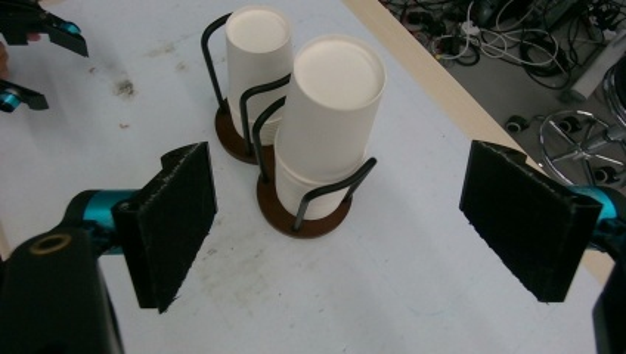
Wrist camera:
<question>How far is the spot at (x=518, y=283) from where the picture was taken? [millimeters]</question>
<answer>It's about 350 mm away.</answer>
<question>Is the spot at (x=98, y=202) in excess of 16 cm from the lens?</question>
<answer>no</answer>
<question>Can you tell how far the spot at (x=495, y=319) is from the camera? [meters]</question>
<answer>Close to 0.33 m.</answer>
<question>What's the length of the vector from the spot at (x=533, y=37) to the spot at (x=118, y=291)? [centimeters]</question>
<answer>Close to 173 cm.</answer>
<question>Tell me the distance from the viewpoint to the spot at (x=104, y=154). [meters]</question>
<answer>Around 0.37 m.</answer>
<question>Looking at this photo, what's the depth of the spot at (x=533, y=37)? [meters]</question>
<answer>Maybe 1.38 m.</answer>
